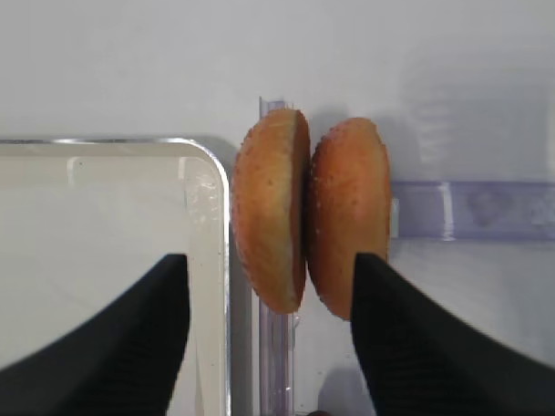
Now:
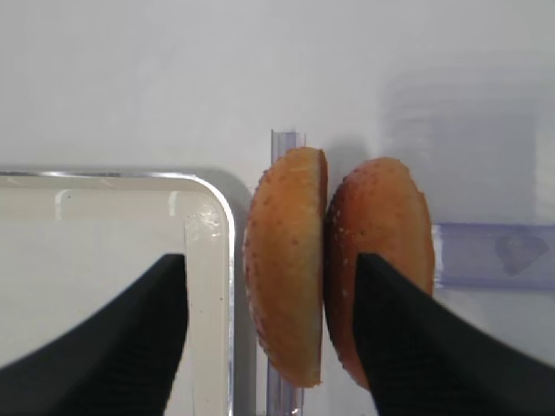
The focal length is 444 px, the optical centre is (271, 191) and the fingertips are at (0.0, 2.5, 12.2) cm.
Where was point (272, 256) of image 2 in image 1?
[252, 196]
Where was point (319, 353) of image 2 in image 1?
[293, 277]
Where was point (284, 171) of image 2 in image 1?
[264, 127]
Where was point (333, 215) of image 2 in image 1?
[310, 168]
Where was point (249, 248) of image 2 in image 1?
[234, 193]
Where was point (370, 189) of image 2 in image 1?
[340, 142]
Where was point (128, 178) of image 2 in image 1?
[132, 143]
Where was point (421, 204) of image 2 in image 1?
[382, 153]
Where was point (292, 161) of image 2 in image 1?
[272, 119]
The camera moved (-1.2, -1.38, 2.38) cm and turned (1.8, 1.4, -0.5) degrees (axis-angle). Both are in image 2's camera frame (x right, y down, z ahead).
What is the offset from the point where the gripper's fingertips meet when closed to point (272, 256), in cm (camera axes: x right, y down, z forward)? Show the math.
Match in image 1: (252, 196)
Lens distortion: small
With the camera's turn undone = (252, 196) rotated by (-1.8, -1.4, 0.5) degrees = (241, 210)
Shift in y = 210 - 256 = -46 px
Pixels from centre = 210 - 191 = 19 px
Depth = (focal length × move down - pixels from centre × move ahead) / shift = (444 × (-1.38) - 19 × 2.38) / (-46) = (-612.72 - 45.22) / (-46) = -657.94 / (-46) = 14.3 cm
Right of the camera = (x - centre x) × depth / focal length = (272 - 271) × 14.3 / 444 = 0.0 cm
Down from the camera = (y - centre y) × depth / focal length = (256 - 191) × 14.3 / 444 = 2.1 cm
From the fingertips = (right, down, depth) - fingertips = (0.0, 2.1, 14.3) - (0.0, 2.5, 12.2) = (0.0, -0.4, 2.1) cm
Between the fingers? no
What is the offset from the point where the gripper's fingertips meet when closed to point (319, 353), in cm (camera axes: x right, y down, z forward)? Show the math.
Match in image 1: (293, 277)
Lens distortion: small
With the camera's turn undone = (293, 277) rotated by (-1.8, -1.4, 0.5) degrees = (281, 292)
Shift in y = 292 - 353 = -61 px
Pixels from centre = 292 - 191 = 101 px
Depth = (focal length × move down - pixels from centre × move ahead) / shift = (444 × (-1.38) - 101 × 2.38) / (-61) = (-612.72 - 240.38) / (-61) = -853.1 / (-61) = 14.0 cm
Right of the camera = (x - centre x) × depth / focal length = (319 - 271) × 14.0 / 444 = 1.5 cm
Down from the camera = (y - centre y) × depth / focal length = (353 - 191) × 14.0 / 444 = 5.1 cm
From the fingertips = (right, down, depth) - fingertips = (1.5, 5.1, 14.0) - (0.0, 2.5, 12.2) = (1.5, 2.6, 1.8) cm
Between the fingers? no
